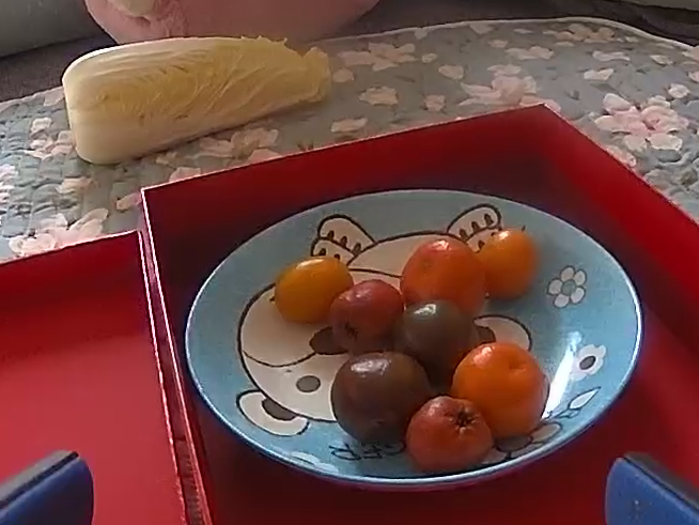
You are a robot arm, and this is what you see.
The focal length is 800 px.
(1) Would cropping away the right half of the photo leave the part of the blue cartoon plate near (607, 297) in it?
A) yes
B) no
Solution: B) no
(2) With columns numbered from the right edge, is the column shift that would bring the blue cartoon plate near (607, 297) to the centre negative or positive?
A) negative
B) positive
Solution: B) positive
